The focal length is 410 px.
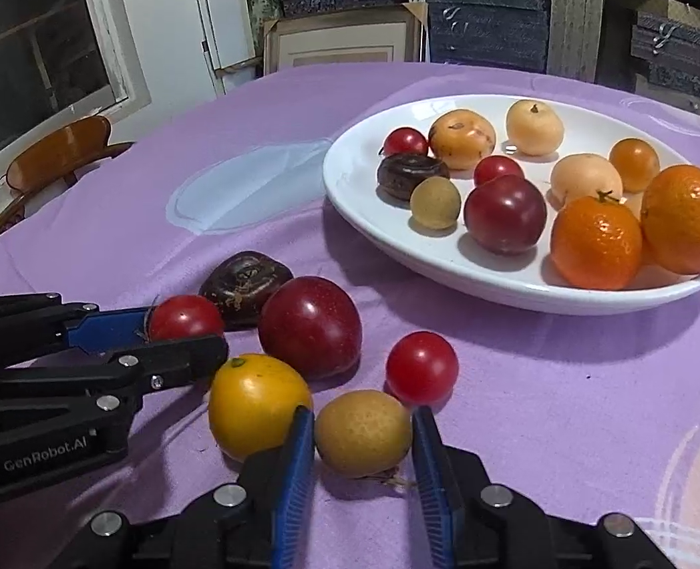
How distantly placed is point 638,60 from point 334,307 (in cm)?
131.5

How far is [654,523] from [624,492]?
1.8 cm

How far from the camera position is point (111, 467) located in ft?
0.469

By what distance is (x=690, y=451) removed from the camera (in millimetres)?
109

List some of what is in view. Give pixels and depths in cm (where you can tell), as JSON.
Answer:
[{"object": "small tan round fruit", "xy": [363, 440], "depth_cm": 10.7}, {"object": "window", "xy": [0, 11]}]

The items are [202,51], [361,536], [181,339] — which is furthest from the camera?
[202,51]

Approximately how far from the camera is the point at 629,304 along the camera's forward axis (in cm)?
13.0

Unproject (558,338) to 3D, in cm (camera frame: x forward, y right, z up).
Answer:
(16.4, 9.2, -2.2)

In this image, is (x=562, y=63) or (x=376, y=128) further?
(x=562, y=63)

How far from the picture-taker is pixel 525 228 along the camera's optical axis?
17.4 centimetres

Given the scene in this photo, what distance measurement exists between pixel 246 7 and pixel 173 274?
158.2 centimetres

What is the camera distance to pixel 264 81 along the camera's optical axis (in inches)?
26.35

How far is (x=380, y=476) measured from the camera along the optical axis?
0.127 m

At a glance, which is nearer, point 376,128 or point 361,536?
point 361,536

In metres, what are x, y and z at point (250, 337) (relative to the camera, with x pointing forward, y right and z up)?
(0.189, -0.047, -0.025)

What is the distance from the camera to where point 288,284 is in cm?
16.0

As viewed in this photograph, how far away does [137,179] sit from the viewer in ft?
1.314

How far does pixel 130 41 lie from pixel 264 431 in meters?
1.475
